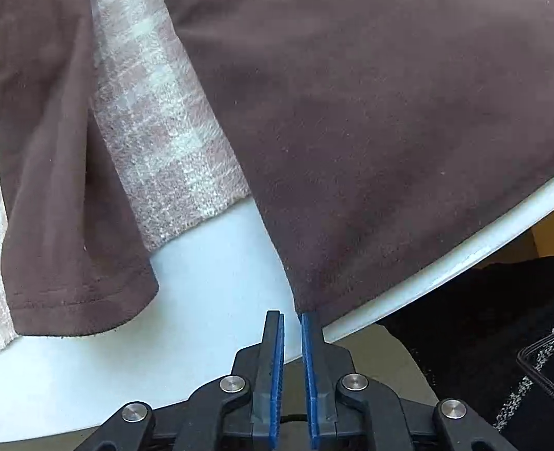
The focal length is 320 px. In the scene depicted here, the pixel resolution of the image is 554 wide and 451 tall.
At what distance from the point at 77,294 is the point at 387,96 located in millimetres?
146

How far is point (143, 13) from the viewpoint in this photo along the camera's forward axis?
14.3 centimetres

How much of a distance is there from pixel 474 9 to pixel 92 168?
203mm

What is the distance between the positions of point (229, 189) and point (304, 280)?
0.178 ft

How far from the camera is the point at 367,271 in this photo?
117 millimetres

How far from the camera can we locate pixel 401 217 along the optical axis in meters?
0.116

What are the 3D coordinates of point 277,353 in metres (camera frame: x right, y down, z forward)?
(0.000, 0.037, 0.088)

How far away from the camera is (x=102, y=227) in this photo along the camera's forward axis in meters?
0.123

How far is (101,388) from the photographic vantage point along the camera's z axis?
6.01 inches

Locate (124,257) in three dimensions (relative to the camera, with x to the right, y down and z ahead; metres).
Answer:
(-0.065, 0.013, 0.124)

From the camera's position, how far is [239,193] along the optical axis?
0.464 ft

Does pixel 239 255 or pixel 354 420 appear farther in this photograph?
pixel 239 255

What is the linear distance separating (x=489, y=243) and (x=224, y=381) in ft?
0.378

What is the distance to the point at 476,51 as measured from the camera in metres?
0.111

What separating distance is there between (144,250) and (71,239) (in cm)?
3.4

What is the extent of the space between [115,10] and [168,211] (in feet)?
0.446

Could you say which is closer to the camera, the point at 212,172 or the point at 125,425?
the point at 125,425

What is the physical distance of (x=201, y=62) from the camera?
0.128 meters

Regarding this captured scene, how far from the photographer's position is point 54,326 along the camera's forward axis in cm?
10.0

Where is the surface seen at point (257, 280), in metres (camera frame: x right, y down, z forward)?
(-0.009, 0.025, 0.143)

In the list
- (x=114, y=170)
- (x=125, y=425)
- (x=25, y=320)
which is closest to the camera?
(x=125, y=425)

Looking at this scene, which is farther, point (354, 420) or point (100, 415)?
point (100, 415)

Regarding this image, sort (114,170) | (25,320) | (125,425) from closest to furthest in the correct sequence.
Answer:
(125,425)
(25,320)
(114,170)
